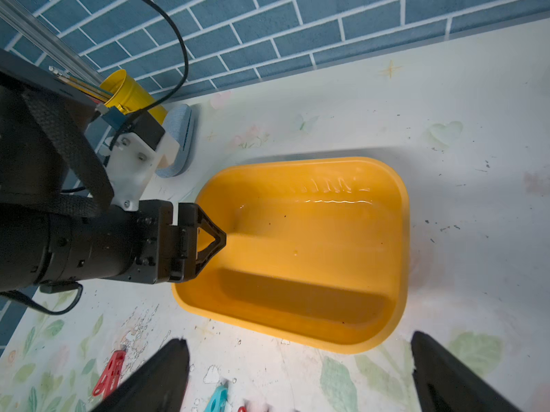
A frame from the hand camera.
to reach the red clothespin at pixel (107,384) the gripper should move how much each direction in its frame
=> From the current fingertip position, the red clothespin at pixel (107,384) is reached by moving 25.3 cm to the left, 24.4 cm down and 11.9 cm forward.
